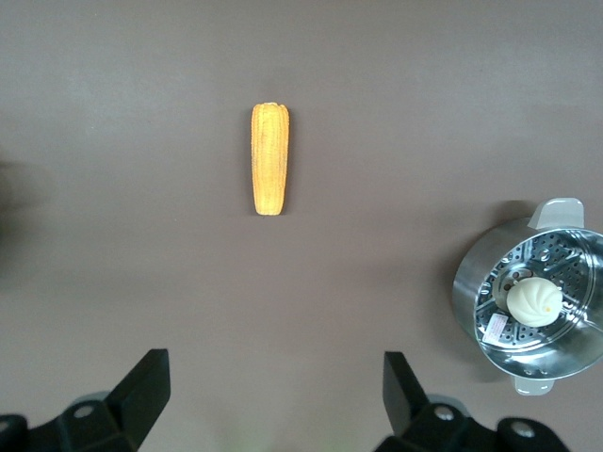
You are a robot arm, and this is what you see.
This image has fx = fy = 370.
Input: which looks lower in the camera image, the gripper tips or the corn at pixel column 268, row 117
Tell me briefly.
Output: The gripper tips are lower in the camera image.
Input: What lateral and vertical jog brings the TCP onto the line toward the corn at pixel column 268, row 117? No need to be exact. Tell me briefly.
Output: Move the gripper 3 cm left and 17 cm up.
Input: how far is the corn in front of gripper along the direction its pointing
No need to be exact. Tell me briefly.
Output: Something like 34 cm.
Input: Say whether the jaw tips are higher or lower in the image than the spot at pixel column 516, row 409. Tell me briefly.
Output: In the image, the jaw tips appear higher than the spot at pixel column 516, row 409.
